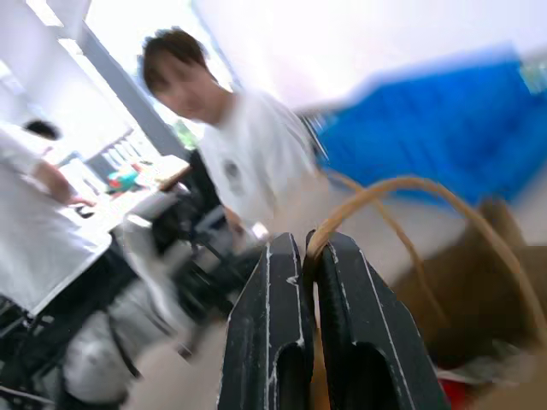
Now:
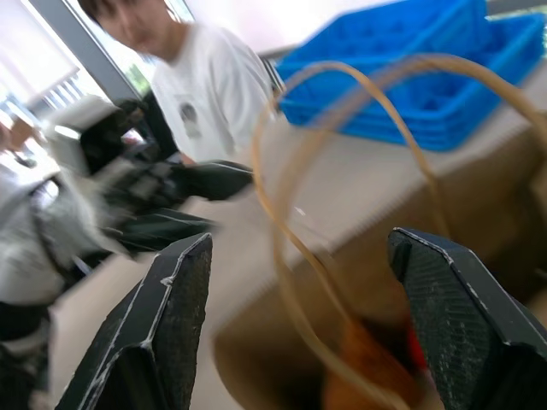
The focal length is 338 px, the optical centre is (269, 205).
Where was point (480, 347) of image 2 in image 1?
on the gripper
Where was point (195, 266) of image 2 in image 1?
on the gripper
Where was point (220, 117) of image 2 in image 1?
[262, 176]
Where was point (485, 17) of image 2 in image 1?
[528, 89]
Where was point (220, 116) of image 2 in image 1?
[263, 175]
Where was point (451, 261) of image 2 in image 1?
on the gripper
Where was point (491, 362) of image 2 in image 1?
on the gripper
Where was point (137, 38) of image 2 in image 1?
[187, 107]
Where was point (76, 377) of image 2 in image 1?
on the gripper
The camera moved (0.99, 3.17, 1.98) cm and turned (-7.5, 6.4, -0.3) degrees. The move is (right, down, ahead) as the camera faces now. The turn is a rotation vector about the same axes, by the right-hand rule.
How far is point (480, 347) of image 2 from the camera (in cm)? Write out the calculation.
In image 1: it moves with the camera, so can't triangulate
Depth ≈ 6.2 cm
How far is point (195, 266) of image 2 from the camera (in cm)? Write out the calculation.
In image 1: it moves with the camera, so can't triangulate
Depth ≈ 8.5 cm
